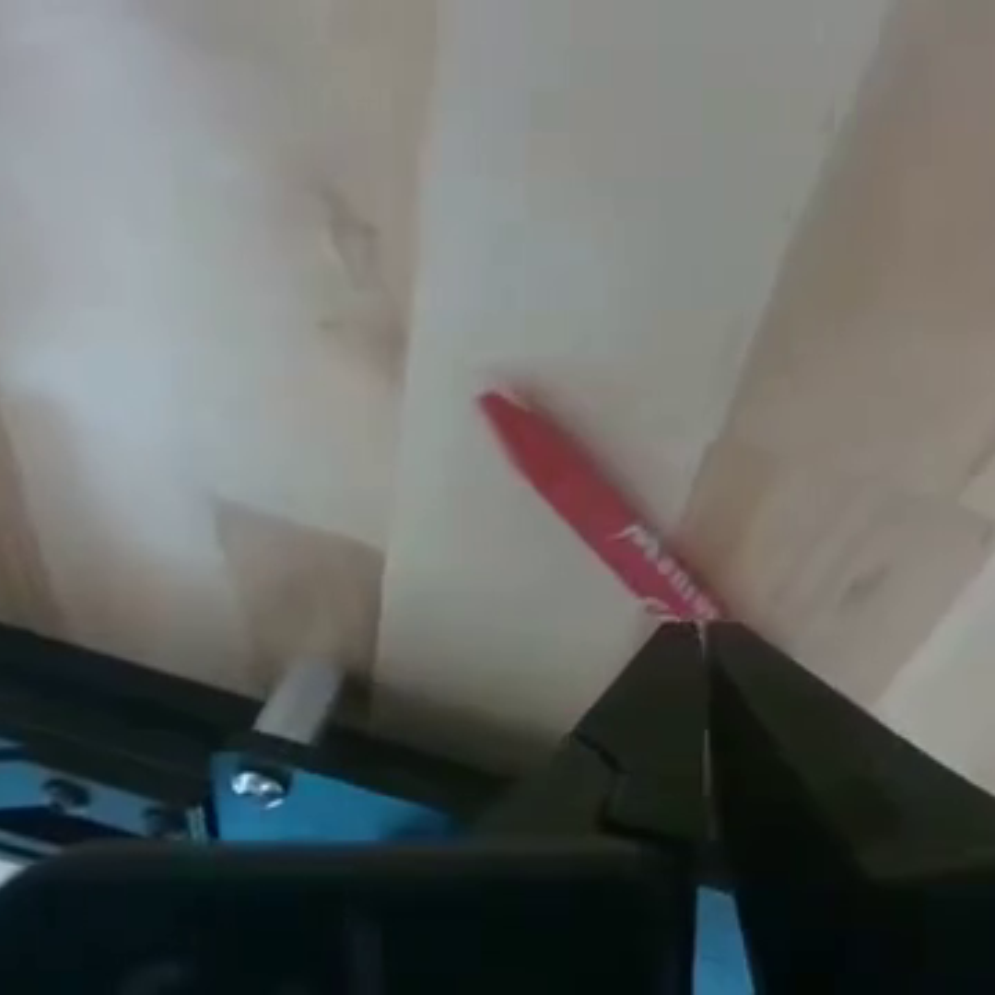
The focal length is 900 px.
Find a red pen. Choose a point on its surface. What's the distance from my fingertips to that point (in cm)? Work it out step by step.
Where the fingertips would meet: pixel (703, 655), depth ≈ 10.9 cm
Red pen: pixel (592, 509), depth ≈ 13.5 cm
Ahead = object depth - fingertip depth = 13.5 - 10.9 = 2.6 cm
Right of the fingertips ≈ -1.4 cm
Down from the fingertips ≈ -1.7 cm
Total distance = √(ahead² + right² + down²) = √(2.6² + (-1.4)² + (-1.7)²) = 3.4 cm
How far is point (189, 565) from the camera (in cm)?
16.4
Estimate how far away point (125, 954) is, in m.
0.036
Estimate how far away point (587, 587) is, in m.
0.149
